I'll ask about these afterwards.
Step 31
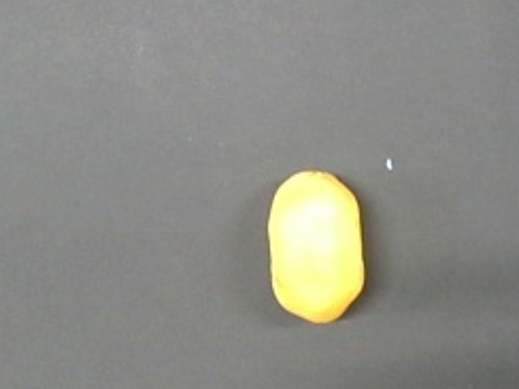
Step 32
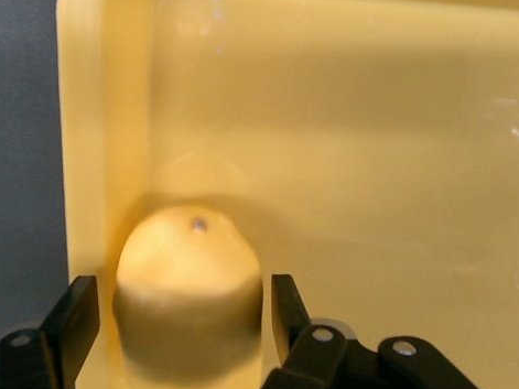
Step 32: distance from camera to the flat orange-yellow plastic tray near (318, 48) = 15.6 cm
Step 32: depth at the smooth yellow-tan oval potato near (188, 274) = 14.0 cm
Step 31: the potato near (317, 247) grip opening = 5.6 cm
